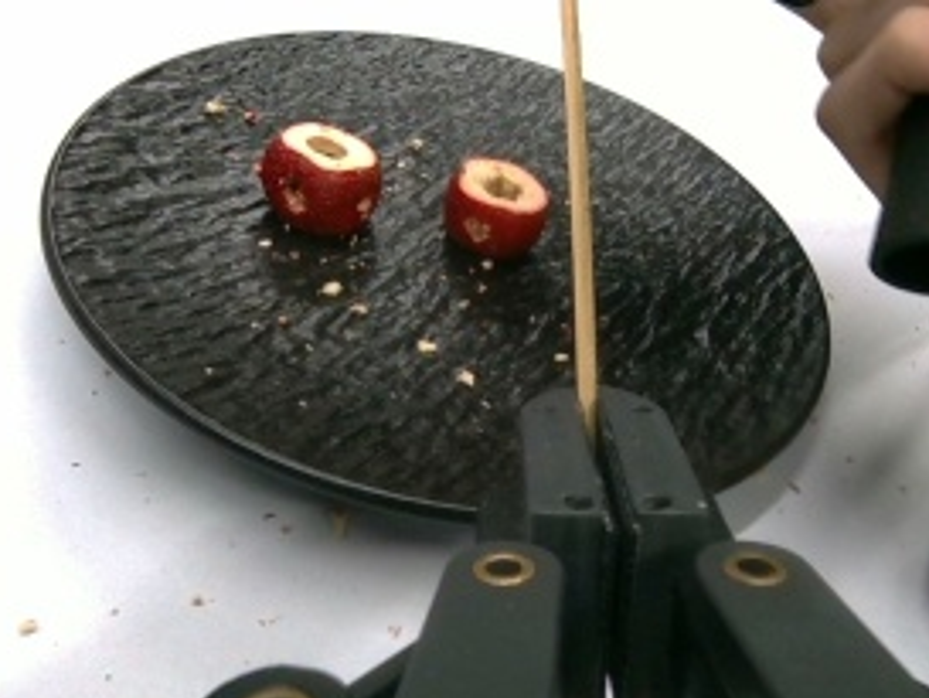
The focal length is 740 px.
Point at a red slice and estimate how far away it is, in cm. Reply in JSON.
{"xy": [318, 161], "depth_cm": 18.6}
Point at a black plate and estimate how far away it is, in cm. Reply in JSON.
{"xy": [301, 379], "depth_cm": 15.8}
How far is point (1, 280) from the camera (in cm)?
17.7
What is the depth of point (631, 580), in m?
0.07
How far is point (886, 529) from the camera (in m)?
0.19
